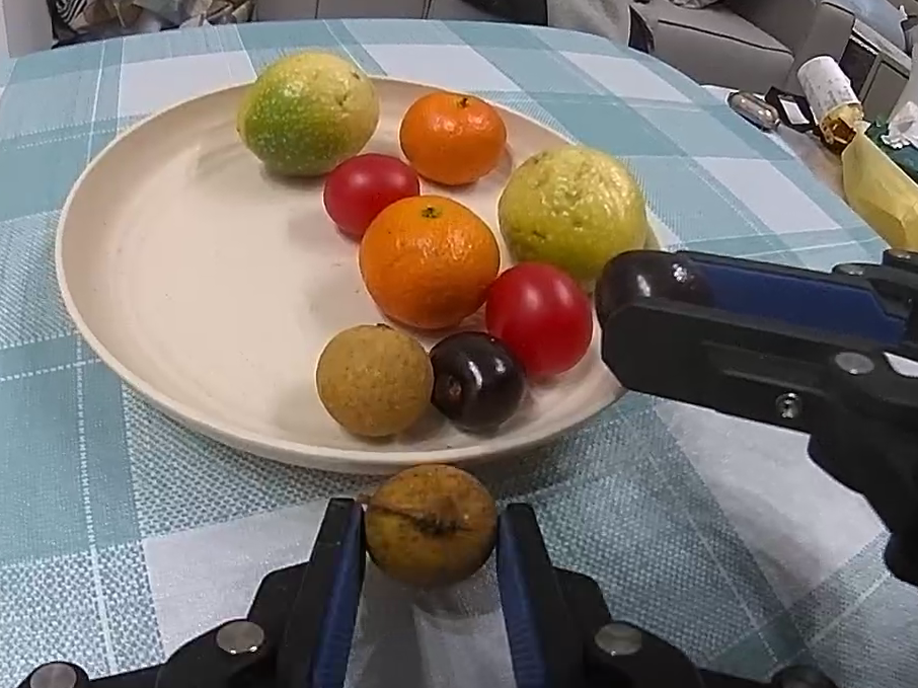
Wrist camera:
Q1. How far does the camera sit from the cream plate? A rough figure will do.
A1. 0.18 metres

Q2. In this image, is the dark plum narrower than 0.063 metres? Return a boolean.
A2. True

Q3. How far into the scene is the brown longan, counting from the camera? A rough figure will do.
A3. 0.14 metres

